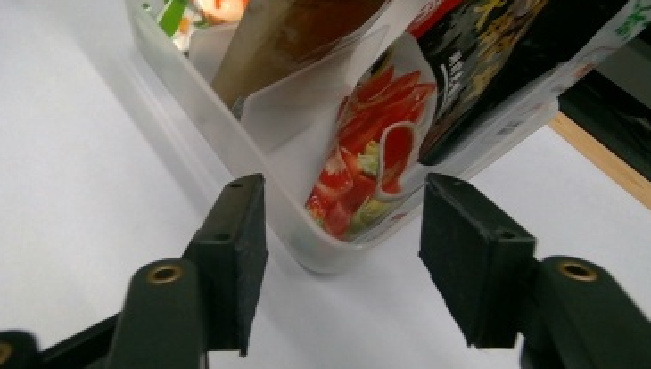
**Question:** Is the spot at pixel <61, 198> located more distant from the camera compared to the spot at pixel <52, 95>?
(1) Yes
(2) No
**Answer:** (2) No

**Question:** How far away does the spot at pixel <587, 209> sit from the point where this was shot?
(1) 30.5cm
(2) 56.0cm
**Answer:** (1) 30.5cm

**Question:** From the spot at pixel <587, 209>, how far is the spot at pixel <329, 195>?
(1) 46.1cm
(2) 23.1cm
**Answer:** (2) 23.1cm

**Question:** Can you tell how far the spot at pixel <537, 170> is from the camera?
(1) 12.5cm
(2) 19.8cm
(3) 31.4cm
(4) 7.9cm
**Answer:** (3) 31.4cm

